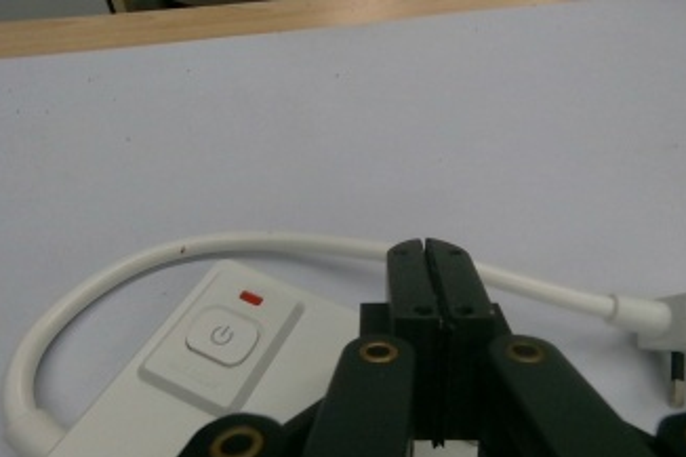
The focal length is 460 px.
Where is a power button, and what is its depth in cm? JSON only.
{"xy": [224, 333], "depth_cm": 12.3}
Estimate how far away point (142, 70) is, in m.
0.249
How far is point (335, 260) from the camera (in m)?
0.178
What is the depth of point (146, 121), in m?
0.222
